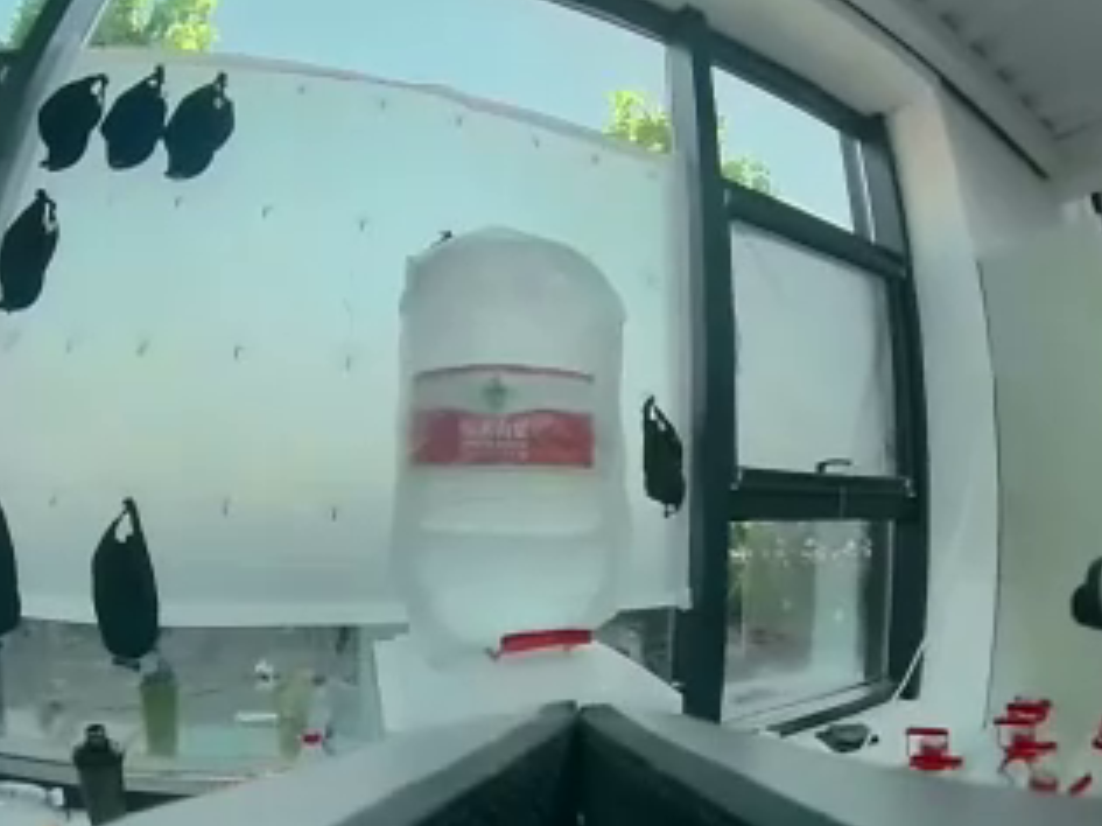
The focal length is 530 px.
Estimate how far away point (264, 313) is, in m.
1.022
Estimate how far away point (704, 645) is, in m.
1.234
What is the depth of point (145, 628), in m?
0.861
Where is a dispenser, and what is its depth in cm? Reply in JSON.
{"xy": [502, 481], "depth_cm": 52.0}
